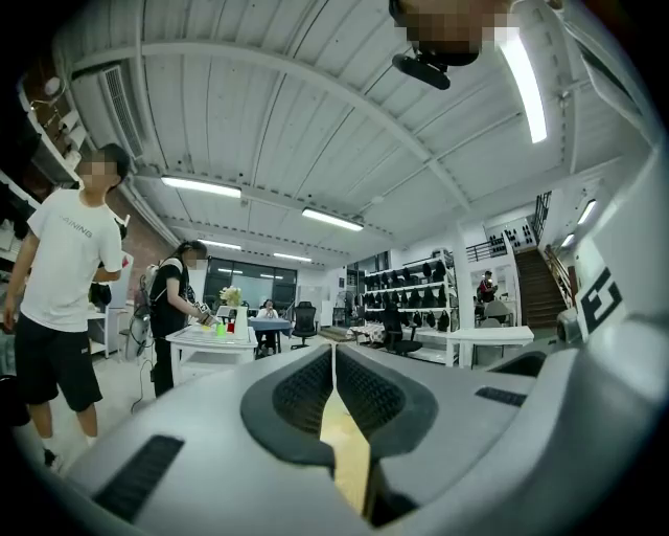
**What's the camera's distance to point <276, 290>, in cm?**
492

**Depth to point <304, 243>, please. (in cm)**
464

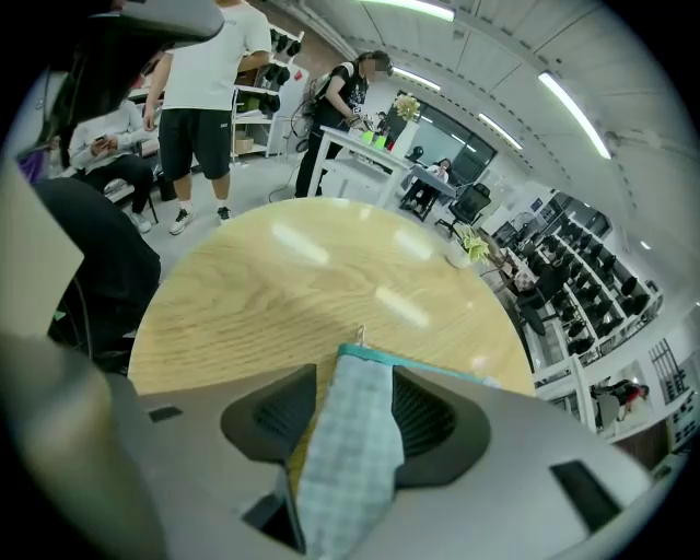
**What's the camera's distance to point <506, 277>, in cm?**
195

**Depth to point <323, 251>, please. (in cm)**
20

